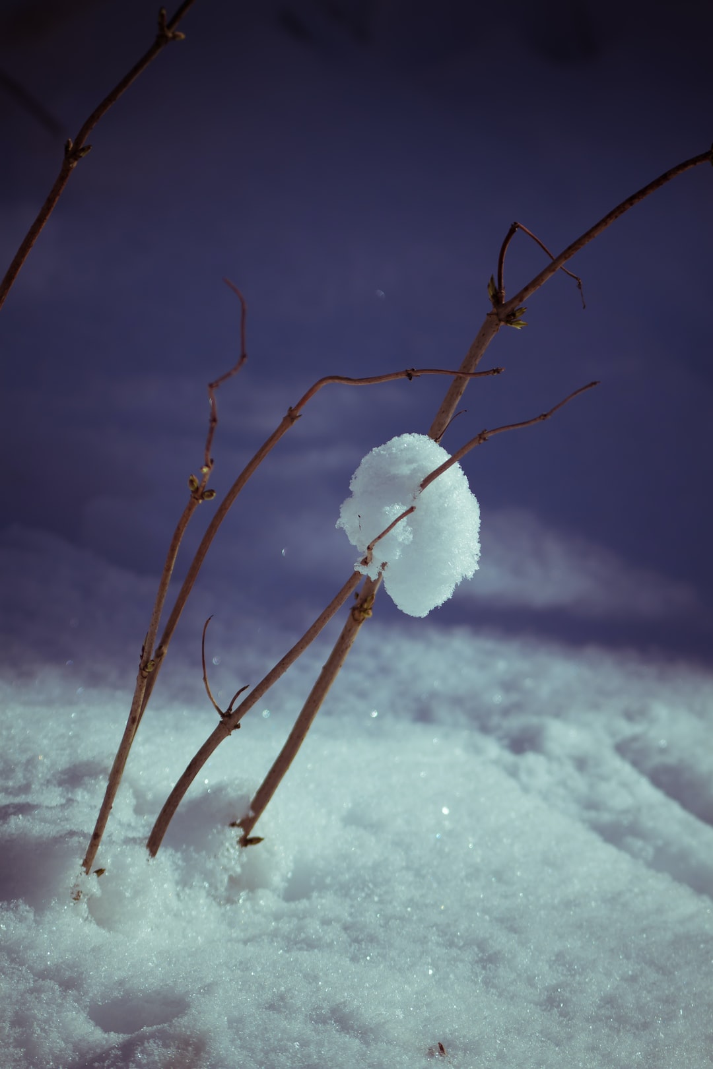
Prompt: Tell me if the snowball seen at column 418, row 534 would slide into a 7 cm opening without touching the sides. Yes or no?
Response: yes

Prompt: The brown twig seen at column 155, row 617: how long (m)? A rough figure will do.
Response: ~0.19 m

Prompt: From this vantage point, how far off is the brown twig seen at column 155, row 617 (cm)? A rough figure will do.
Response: ~30 cm

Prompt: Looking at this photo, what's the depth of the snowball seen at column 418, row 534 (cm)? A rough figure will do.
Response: ~31 cm

